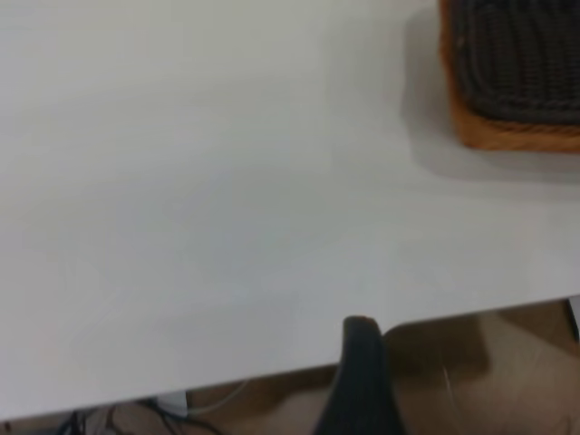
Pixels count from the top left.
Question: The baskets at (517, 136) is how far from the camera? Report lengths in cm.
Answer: 50.4 cm

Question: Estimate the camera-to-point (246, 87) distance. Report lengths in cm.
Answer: 58.3 cm

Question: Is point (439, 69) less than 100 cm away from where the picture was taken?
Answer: yep

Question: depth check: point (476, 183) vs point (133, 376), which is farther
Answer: point (476, 183)

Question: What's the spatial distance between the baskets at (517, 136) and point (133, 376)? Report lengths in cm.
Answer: 40.0 cm

